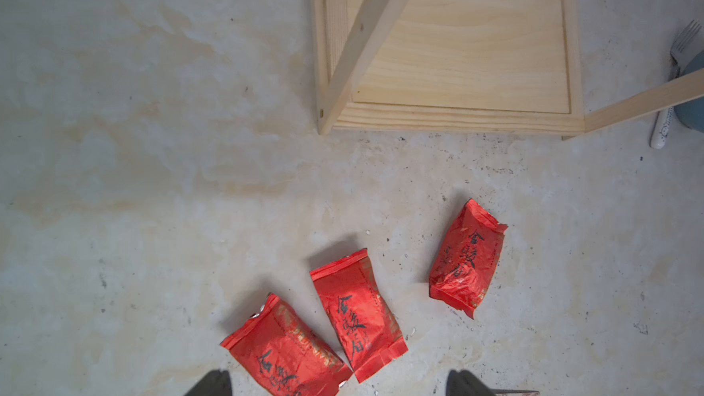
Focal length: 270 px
**Question:** Align with the red sachet seen at (363, 320): left or right? Answer in JSON.
**Answer:** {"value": "right"}

**Question:** L/R offset to the red tea bag seen at (291, 362) from the tips? (in centimeters) Round it. Answer in JSON. Count right as positive.
**Answer:** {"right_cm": -3}

**Question:** How far in front of the end effector tip, along its axis, is the red tea bag seen at (291, 362)? (in centimeters) Round it. Answer in JSON.
**Answer:** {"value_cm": 8}

**Question:** If the end effector travels 20 centimeters straight along where it's pointed, does it stop short of the red sachet seen at (363, 320)? Answer in JSON.
**Answer:** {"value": false}

